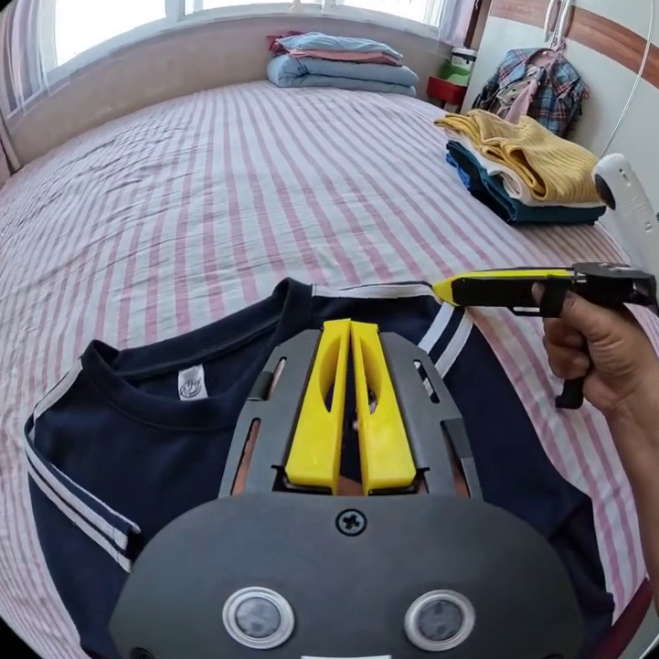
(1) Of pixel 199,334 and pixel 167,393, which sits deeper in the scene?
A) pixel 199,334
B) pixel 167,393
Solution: A
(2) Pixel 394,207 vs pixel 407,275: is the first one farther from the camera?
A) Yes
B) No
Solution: A
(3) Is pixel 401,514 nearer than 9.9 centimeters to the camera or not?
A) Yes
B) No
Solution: A
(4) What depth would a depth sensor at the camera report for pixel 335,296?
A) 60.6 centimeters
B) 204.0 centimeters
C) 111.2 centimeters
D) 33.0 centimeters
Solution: D
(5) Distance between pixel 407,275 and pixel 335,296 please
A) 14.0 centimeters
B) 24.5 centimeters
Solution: A
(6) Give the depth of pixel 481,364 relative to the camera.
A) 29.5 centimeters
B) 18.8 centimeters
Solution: A
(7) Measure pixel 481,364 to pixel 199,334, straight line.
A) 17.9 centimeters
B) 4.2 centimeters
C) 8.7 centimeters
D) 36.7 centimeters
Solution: D
